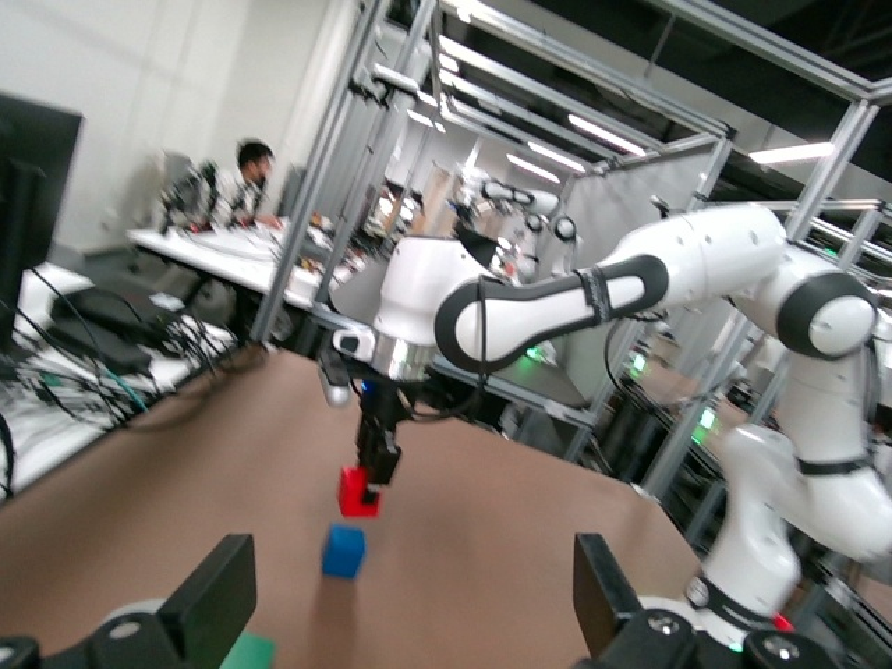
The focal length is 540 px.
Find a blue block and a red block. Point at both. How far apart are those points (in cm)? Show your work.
Blue block: at (344, 544), depth ≈ 74.7 cm
Red block: at (354, 477), depth ≈ 72.2 cm
Difference across the image ≈ 10.1 cm
Depth difference = 74.7 − 72.2 = 2.5 cm
Distance = √(difference across the image² + depth difference²) = √(10.1² + 2.5²) = 10.4 cm
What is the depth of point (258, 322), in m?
1.466
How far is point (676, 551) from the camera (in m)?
1.285
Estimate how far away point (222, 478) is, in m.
0.869
